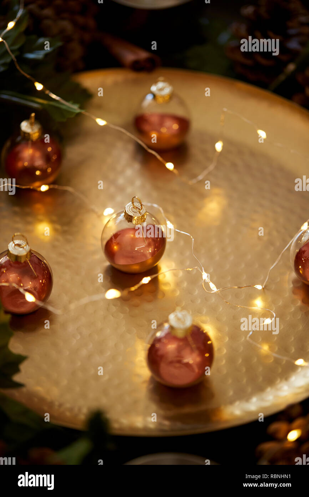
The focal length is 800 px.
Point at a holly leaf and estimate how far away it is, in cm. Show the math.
Position in the image: (39, 47)
Opposite edges: (21, 52), (61, 42)
Size in pixels = √((61 - 21)² + (52 - 42)²) = 41 px
Actual size ≈ 2.4 cm
Depth = focal length × actual size / size in pixels = 800 × 2.4 / 41 = 46.8 cm
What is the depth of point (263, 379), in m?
0.380
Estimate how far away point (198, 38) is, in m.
0.567
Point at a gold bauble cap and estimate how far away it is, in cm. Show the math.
Position in the image: (180, 323)
Opposite edges: (179, 309), (181, 338)
Size in pixels = √((181 - 179)² + (338 - 309)²) = 29 px
Actual size ≈ 1.3 cm
Depth = focal length × actual size / size in pixels = 800 × 1.3 / 29 = 35.9 cm
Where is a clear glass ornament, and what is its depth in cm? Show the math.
Position in the image: (134, 238)
Opposite edges: (132, 272), (135, 197)
Size in pixels = √((135 - 132)² + (272 - 197)²) = 75 px
Actual size ≈ 3.8 cm
Depth = focal length × actual size / size in pixels = 800 × 3.8 / 75 = 40.5 cm
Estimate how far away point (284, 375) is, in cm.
38.2
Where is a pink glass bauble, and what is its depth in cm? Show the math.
Position in the image: (180, 352)
Opposite edges: (175, 385), (186, 312)
Size in pixels = √((186 - 175)² + (385 - 312)²) = 74 px
Actual size ≈ 3.4 cm
Depth = focal length × actual size / size in pixels = 800 × 3.4 / 74 = 36.8 cm
